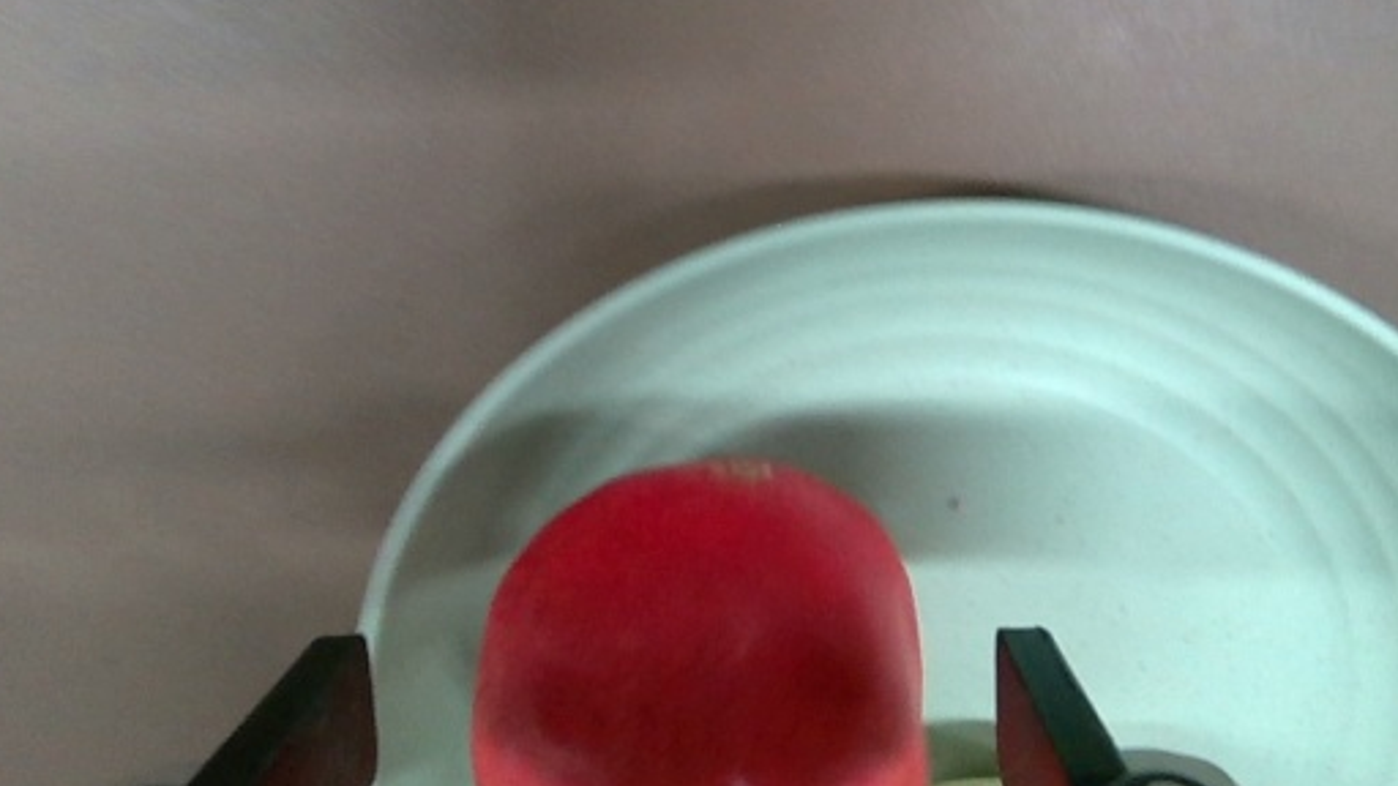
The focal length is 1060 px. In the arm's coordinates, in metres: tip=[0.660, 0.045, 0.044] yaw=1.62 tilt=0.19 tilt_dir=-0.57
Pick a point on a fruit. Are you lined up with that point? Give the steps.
Fruit: pixel (703, 691)
Going straight down, the gripper lands at: (685, 656)
Gap right in the image ≈ 0.005 m
Gap up in the image ≈ 0.005 m (measured parallel to the ground, though from here the point appears below the landing spot)
Image right, in the arm's axes = (cos(yaw), sin(yaw)) = (cos(1.62), sin(1.62)) = (-0.049, 0.999)
Image up, in the arm's axes = (-sin(yaw), cos(yaw)) = (-0.999, -0.049)
Move = gap right · image right + gap up · image up = 0.005 · (-0.049, 0.999) + 0.005 · (-0.999, -0.049) = (-0.005, 0.005) m
Target = tip + move = (0.660, 0.045) + (-0.005, 0.005) = (0.655, 0.050) m
Length of the move = √((-0.005)² + 0.005²) = 0.007 m
Lined up (within 0.02 m)? 0.007 < 0.02, so yes
